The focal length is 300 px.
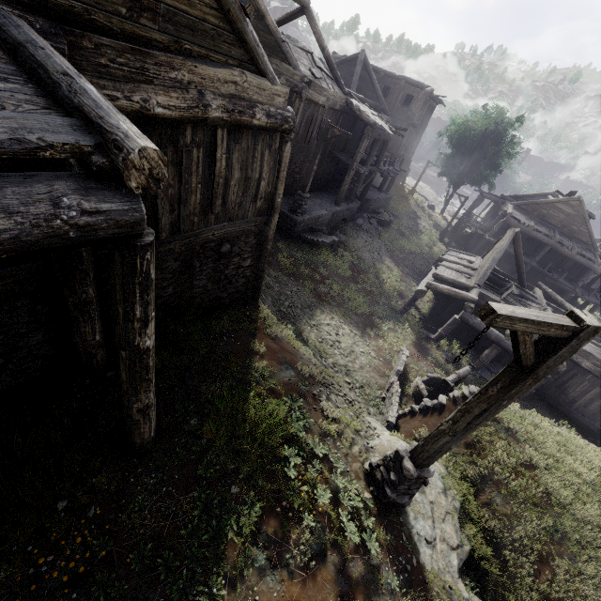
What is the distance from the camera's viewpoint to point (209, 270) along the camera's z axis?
24.7 ft

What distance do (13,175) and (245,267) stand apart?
642 cm

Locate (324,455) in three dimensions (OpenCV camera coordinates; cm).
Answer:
(49, 320, 618)

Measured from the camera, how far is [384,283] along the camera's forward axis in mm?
19062

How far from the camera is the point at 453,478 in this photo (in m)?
7.12

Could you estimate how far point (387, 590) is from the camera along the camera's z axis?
4.80 m

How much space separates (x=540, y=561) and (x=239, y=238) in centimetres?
940

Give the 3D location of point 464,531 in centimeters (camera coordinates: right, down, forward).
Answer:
(333, 470, 610)

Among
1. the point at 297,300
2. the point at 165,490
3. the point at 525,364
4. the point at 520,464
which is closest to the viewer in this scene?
the point at 525,364

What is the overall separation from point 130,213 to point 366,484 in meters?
6.29

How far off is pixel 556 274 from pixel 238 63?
34.3 m

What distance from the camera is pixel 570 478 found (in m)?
7.17

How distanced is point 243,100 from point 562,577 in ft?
35.1

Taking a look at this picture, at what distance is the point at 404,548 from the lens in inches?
212

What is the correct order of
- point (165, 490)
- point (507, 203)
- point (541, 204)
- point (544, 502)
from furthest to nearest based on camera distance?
point (507, 203), point (541, 204), point (544, 502), point (165, 490)

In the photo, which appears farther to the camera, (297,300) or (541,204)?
(541,204)

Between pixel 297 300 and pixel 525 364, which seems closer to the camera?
pixel 525 364

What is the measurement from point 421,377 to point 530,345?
10.7 m

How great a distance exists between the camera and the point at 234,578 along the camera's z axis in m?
4.32

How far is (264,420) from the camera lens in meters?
5.94

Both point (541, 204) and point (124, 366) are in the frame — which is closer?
point (124, 366)

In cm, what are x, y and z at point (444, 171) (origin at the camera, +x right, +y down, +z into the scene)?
(1836, -1645, 3828)

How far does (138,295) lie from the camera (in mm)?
3283
